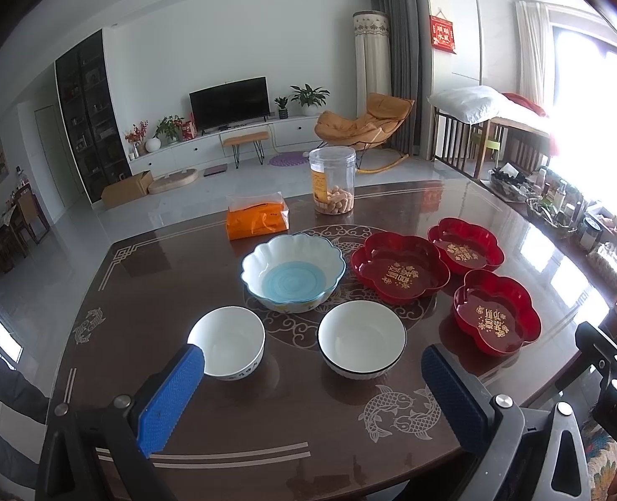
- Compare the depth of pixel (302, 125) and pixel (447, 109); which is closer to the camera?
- Pixel (447, 109)
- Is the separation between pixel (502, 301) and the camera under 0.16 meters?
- No
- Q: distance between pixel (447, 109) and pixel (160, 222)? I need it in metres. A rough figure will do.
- 2.5 meters
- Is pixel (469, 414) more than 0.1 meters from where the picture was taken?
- No
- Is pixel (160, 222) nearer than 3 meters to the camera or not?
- Yes
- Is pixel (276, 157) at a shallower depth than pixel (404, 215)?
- No
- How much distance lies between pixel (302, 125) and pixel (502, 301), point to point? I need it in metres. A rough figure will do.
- 2.8 meters
